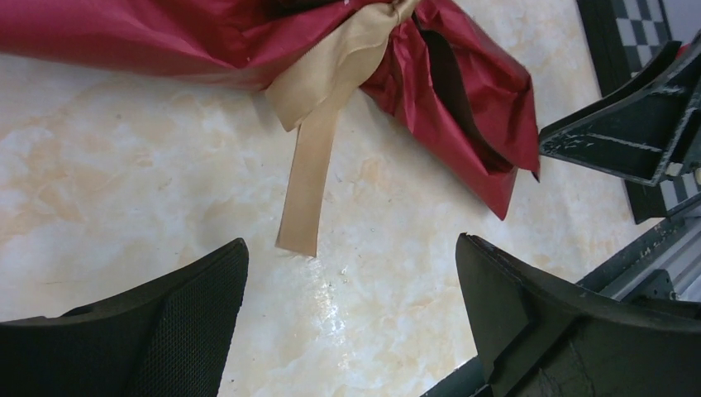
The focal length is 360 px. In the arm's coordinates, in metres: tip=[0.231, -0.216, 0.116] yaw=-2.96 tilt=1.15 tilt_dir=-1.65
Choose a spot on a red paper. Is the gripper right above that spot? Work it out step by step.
Red paper: at (227, 43)
Where the gripper would land: (280, 256)
Error right in the image ~ -0.056 m
Error up in the image ~ 0.084 m
Image right, in the arm's axes = (cos(yaw), sin(yaw)) = (cos(-2.96), sin(-2.96)) = (-0.984, -0.181)
Image up, in the arm's axes = (-sin(yaw), cos(yaw)) = (0.181, -0.984)
Move = error right * image right + error up * image up = -0.056 * (-0.984, -0.181) + 0.084 * (0.181, -0.984) = (0.070, -0.073) m
New position = tip + move = (0.231, -0.216) + (0.070, -0.073) = (0.301, -0.289) m
Distance to move = sqrt(0.070**2 + (-0.073)**2) = 0.101 m
Lined up (within 0.02 m)? 0.101 >= 0.02, so no
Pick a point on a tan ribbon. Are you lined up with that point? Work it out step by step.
Tan ribbon: at (310, 91)
Where the gripper would land: (280, 256)
Error right in the image ~ -0.009 m (as if seen from straight overhead; perspective puts the point's pixel right of the landing spot)
Error up in the image ~ 0.085 m
Image right, in the arm's axes = (cos(yaw), sin(yaw)) = (cos(-2.96), sin(-2.96)) = (-0.984, -0.181)
Image up, in the arm's axes = (-sin(yaw), cos(yaw)) = (0.181, -0.984)
Move = error right * image right + error up * image up = -0.009 * (-0.984, -0.181) + 0.085 * (0.181, -0.984) = (0.024, -0.082) m
New position = tip + move = (0.231, -0.216) + (0.024, -0.082) = (0.255, -0.298) m
Distance to move = sqrt(0.024**2 + (-0.082)**2) = 0.085 m
Lined up (within 0.02 m)? 0.085 >= 0.02, so no
